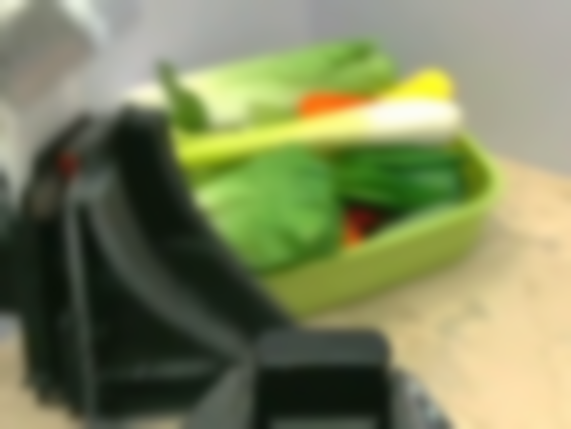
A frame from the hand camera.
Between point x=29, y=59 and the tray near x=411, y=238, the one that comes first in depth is point x=29, y=59.
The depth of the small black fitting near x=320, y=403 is 13 cm.
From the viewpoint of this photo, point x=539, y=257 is 72 cm away.
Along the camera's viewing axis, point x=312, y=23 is 98 cm out.
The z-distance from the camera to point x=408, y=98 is 73 cm.
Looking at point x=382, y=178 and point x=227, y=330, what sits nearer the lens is point x=227, y=330.
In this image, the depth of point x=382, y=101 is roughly 76 cm.
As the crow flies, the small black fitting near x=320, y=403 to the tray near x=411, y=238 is 54 cm.
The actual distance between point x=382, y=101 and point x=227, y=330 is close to 51 cm.
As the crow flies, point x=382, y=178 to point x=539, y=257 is 18 cm.
